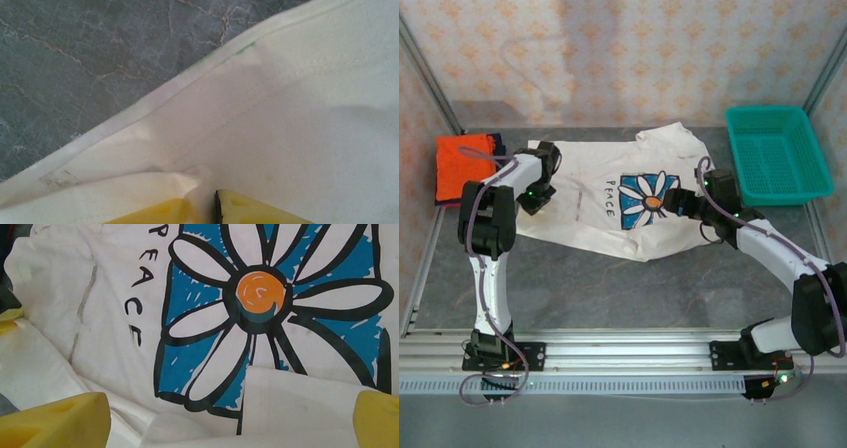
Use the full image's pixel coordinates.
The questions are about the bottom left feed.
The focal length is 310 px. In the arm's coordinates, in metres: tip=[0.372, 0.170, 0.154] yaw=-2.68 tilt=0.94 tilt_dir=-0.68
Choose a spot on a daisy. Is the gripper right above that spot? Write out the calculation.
Daisy: at (262, 290)
Where the gripper would land: (332, 408)
Gap right in the image ≈ -0.048 m
Gap up in the image ≈ 0.095 m
Image right, in the arm's axes = (cos(yaw), sin(yaw)) = (cos(-2.68), sin(-2.68)) = (-0.895, -0.445)
Image up, in the arm's axes = (-sin(yaw), cos(yaw)) = (0.445, -0.895)
Move = gap right * image right + gap up * image up = -0.048 * (-0.895, -0.445) + 0.095 * (0.445, -0.895) = (0.085, -0.064) m
Target = tip + move = (0.372, 0.170) + (0.085, -0.064) = (0.457, 0.106) m
Distance to move = sqrt(0.085^2 + (-0.064)^2) = 0.106 m
Lined up (within 0.02 m)? 0.106 >= 0.02, so no
